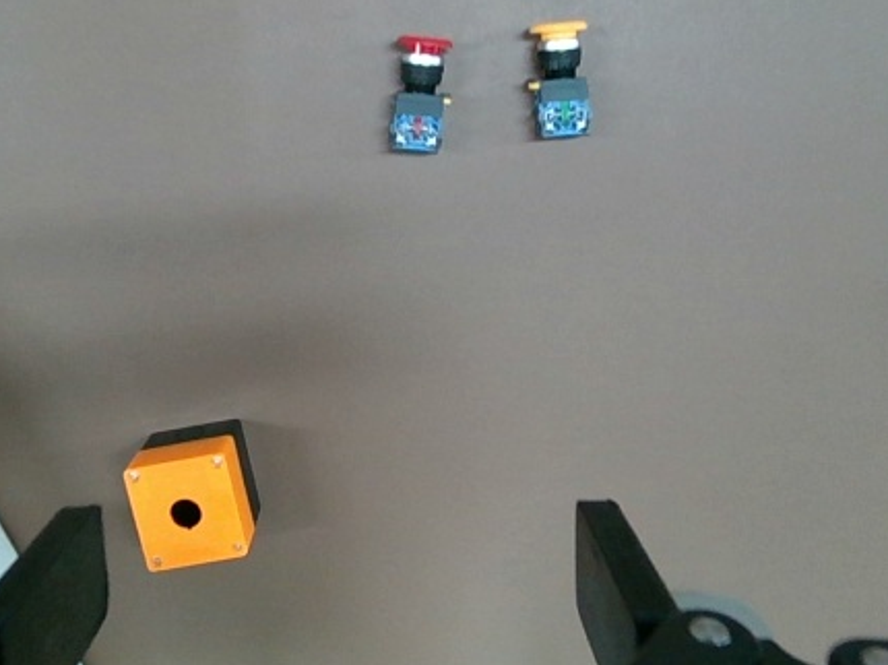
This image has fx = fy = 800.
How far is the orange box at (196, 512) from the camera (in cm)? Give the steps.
Actual size ≈ 9.5 cm
Endpoints: (177, 430), (208, 563)
Size in pixels = √((208 − 177)² + (563 − 430)²) = 137 px
Depth = focal length × actual size / size in pixels = 800 × 9.5 / 137 = 55.5 cm
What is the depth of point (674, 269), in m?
0.58
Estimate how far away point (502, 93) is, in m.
0.56
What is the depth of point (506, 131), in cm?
56.8
